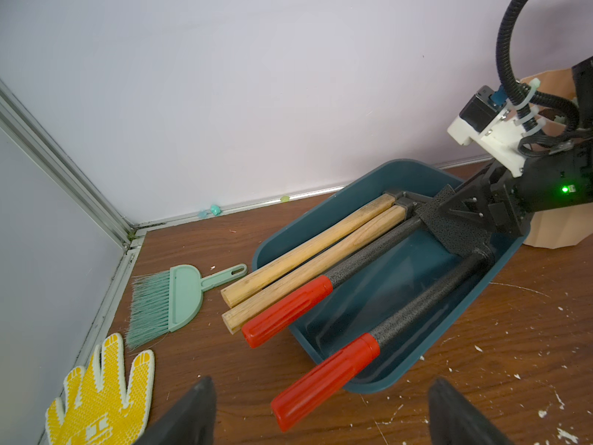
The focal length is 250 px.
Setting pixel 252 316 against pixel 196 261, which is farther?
pixel 196 261

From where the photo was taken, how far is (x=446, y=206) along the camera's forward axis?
0.332 meters

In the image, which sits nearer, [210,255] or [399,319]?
[399,319]

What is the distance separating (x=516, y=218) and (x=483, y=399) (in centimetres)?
19.1

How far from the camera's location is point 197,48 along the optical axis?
1.343ft

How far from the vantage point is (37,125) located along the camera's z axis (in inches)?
17.87

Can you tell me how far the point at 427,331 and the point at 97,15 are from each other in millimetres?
585

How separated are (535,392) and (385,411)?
0.169 metres

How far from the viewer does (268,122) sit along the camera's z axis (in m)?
0.487

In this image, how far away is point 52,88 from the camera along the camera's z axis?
42.9 centimetres

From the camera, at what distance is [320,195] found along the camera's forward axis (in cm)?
55.7

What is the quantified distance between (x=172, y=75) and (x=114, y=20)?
8.0cm

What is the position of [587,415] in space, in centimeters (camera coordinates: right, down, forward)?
(30.7, 18.8, 22.0)

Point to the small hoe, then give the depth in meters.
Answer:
(378, 251), 0.349 meters

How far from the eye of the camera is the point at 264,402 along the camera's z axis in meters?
0.294

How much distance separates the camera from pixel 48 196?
1.495 feet

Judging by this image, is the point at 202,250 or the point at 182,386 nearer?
the point at 182,386

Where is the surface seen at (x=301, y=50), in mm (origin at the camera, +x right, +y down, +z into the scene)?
(11, -252, 417)
